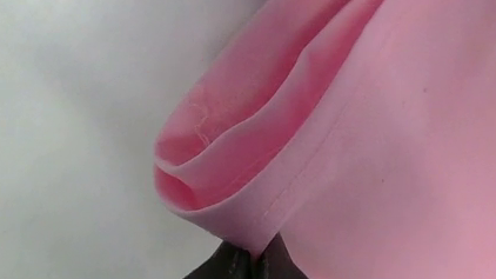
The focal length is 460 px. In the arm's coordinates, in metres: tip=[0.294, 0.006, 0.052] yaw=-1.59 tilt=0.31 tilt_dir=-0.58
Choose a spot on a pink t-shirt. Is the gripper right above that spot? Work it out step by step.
Pink t-shirt: pixel (455, 127)
Where the gripper would land: (244, 156)
Offset right in the picture: about 0.086 m
Offset up in the picture: about 0.010 m
Picture right, in the arm's axes = (cos(yaw), sin(yaw)) = (cos(-1.59), sin(-1.59)) = (-0.019, -1.000)
Picture up, in the arm's axes = (-sin(yaw), cos(yaw)) = (1.000, -0.019)
Move = offset right * picture right + offset up * picture up = 0.086 * (-0.019, -1.000) + 0.010 * (1.000, -0.019) = (0.008, -0.086) m
Target = tip + move = (0.294, 0.006) + (0.008, -0.086) = (0.302, -0.080) m
Length of the move = sqrt(0.008^2 + (-0.086)^2) = 0.086 m
Lined up (within 0.02 m)? 0.086 >= 0.02, so no
